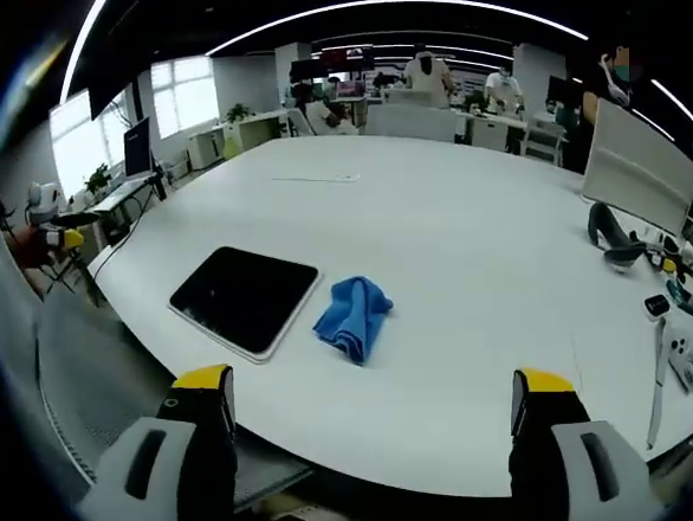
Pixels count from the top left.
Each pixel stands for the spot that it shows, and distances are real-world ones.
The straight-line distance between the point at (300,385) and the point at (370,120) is 126.7 cm.
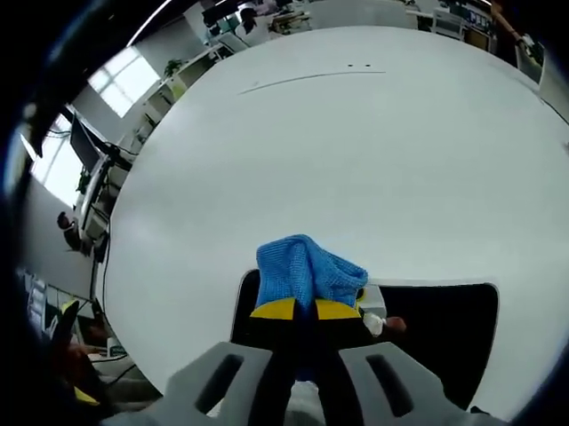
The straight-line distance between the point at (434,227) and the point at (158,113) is 455.2 cm.
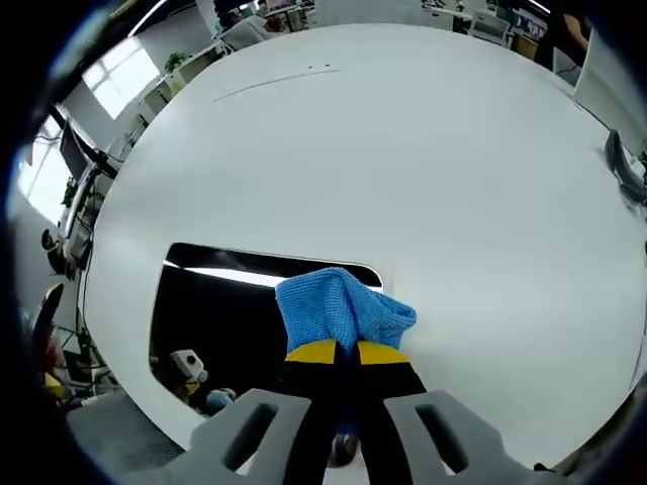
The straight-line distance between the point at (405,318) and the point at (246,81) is 50.0 cm.
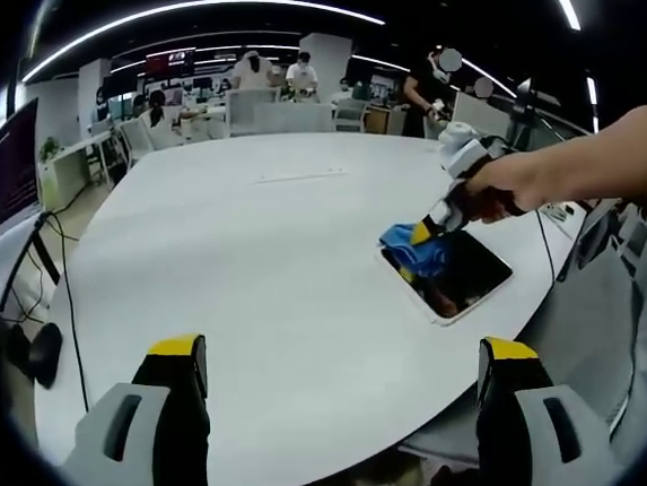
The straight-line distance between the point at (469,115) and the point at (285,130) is 102.7 cm.
